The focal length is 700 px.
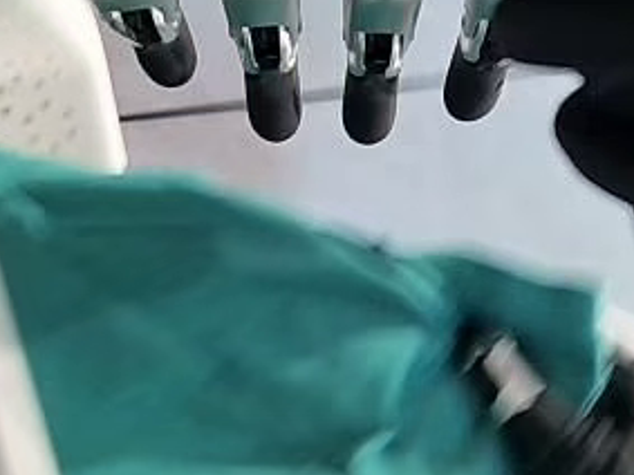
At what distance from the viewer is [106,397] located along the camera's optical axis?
7.24 inches

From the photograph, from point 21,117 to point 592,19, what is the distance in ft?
0.919

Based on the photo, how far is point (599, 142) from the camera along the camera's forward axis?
65 millimetres

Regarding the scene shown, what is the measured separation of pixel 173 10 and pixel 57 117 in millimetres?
171

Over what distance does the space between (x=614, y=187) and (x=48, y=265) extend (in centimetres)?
15.7

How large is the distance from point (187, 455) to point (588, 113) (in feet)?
0.498

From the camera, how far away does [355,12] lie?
0.454ft

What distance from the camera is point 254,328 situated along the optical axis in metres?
0.189

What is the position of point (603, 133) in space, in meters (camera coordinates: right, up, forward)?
(0.027, 0.010, 0.064)

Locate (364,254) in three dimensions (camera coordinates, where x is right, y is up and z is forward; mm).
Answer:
(13, -5, 194)

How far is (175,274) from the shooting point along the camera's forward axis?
0.188 m

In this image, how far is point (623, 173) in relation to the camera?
6.4 centimetres

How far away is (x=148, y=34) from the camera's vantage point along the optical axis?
15.6 centimetres

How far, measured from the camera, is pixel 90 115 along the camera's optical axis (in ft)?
1.017

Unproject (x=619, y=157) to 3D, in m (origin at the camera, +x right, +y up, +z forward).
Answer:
(0.028, 0.007, 0.063)

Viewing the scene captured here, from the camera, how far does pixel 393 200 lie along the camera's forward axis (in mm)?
649
